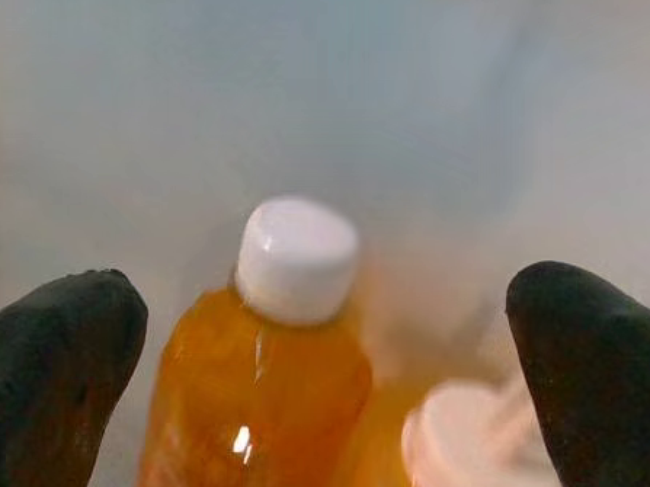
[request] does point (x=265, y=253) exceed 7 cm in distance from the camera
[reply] yep
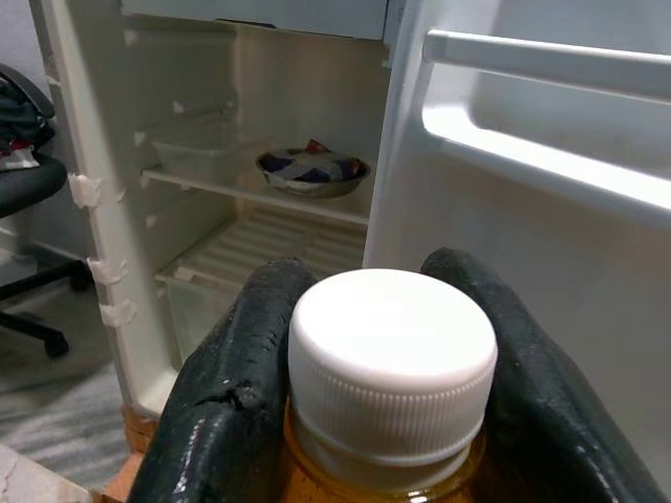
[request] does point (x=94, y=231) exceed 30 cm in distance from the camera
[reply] yep
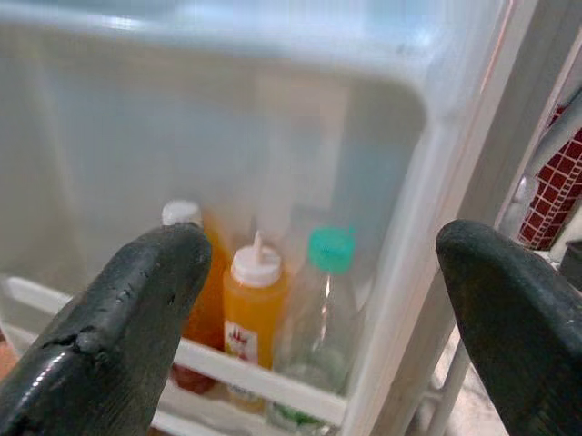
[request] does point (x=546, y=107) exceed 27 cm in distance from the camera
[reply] nope
